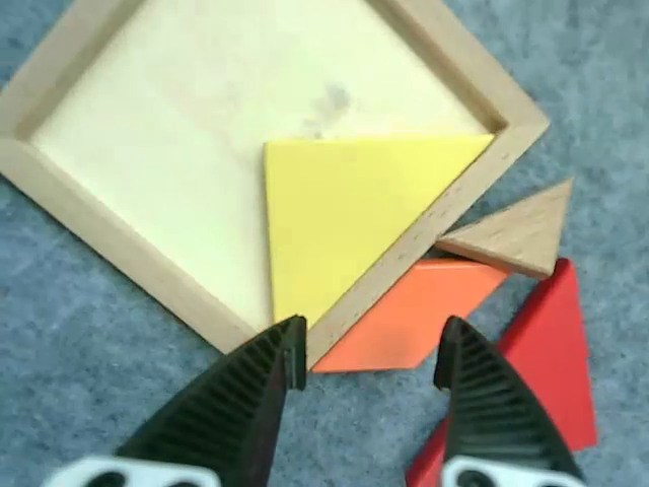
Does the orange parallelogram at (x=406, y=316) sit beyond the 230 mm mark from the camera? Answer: no
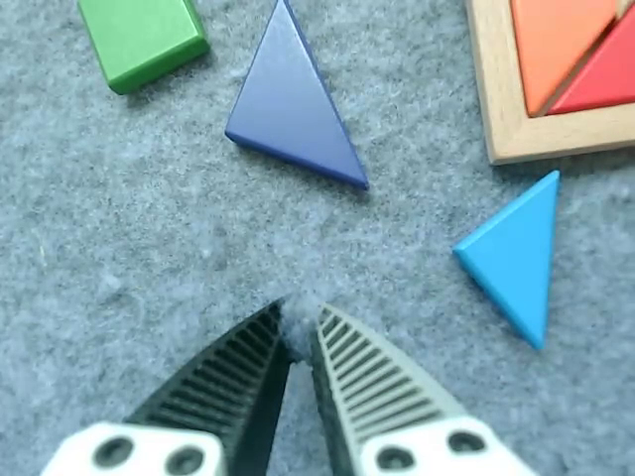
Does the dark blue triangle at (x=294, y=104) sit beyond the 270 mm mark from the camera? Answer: no
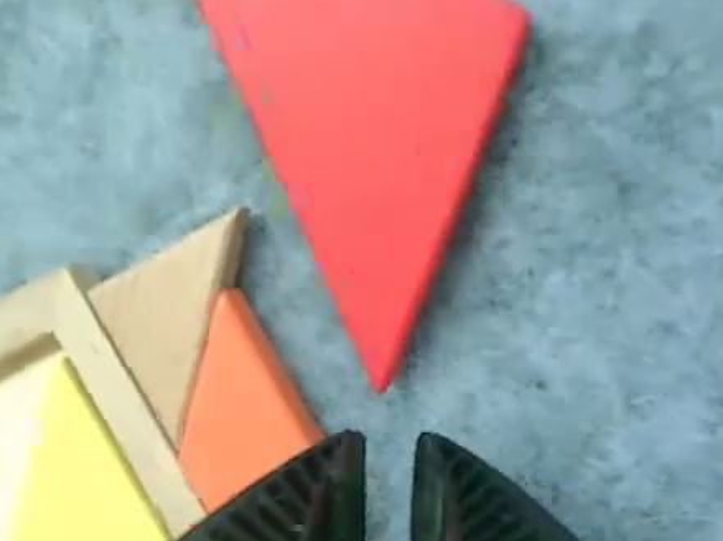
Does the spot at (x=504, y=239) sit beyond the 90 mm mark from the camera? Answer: yes
